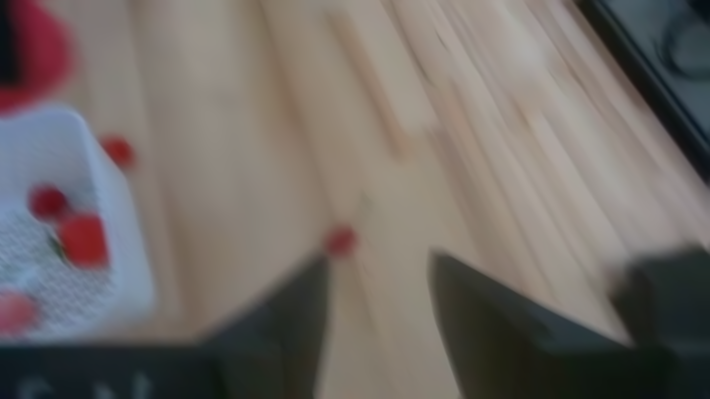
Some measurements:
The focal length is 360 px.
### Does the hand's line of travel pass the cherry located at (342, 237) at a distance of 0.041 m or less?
Nope

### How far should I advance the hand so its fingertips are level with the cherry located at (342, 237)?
Approximately 0.182 m

